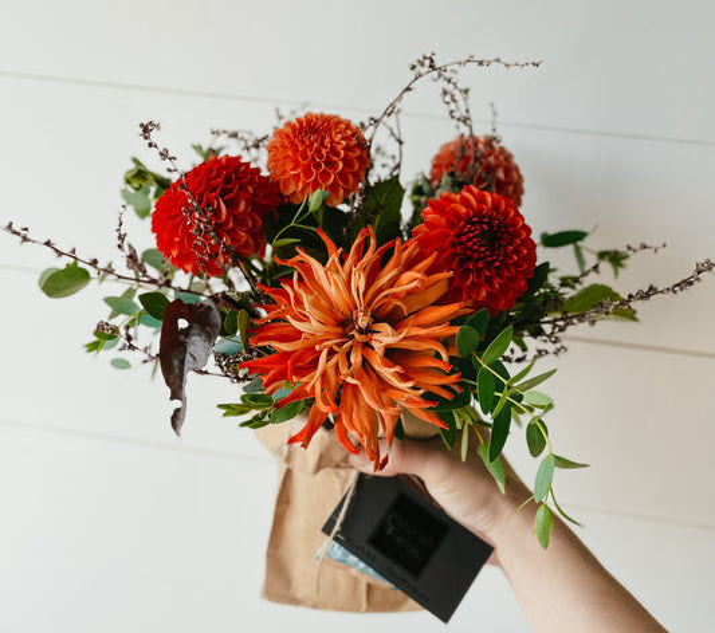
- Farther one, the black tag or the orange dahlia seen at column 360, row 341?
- the black tag
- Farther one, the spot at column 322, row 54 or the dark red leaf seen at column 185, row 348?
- the spot at column 322, row 54
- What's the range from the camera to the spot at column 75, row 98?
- ~74.2 cm
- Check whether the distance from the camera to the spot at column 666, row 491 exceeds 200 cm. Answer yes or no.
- no
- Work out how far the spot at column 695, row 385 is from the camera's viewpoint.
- ~76.8 cm
